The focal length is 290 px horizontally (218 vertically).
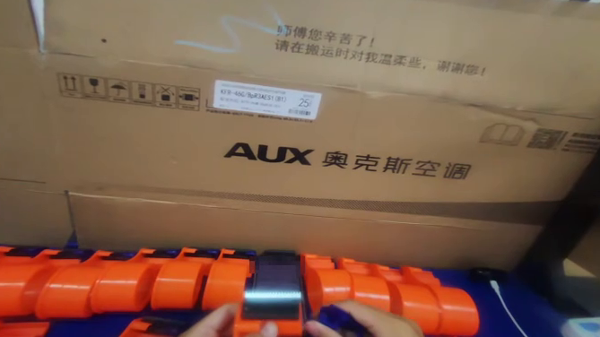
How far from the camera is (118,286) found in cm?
35.4

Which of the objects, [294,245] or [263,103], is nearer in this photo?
[263,103]

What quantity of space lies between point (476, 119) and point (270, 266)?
0.45 m

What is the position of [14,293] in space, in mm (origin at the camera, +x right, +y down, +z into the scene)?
(-337, 195, 333)

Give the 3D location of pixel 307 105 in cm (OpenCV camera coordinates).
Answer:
(1.0, -11.6, 39.6)

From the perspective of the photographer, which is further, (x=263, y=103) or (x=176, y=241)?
(x=176, y=241)

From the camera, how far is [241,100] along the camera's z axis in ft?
1.27

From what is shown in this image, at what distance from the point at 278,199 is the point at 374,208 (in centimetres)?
16.9

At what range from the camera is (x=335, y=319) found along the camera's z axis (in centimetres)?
28.0

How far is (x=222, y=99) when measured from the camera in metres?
0.38

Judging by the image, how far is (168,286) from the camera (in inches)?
14.13

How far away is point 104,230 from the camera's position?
489 mm

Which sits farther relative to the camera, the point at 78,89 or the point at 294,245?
the point at 294,245

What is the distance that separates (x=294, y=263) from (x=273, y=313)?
245 mm

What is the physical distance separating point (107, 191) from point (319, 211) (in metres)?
0.35

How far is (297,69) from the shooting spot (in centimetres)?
37.5

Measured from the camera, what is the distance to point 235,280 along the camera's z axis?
14.89 inches

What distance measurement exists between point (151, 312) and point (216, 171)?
25.5cm

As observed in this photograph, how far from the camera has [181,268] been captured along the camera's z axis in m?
0.38

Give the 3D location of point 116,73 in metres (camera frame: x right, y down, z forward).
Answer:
(-0.236, -0.163, 0.356)

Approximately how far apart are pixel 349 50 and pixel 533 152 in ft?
1.17
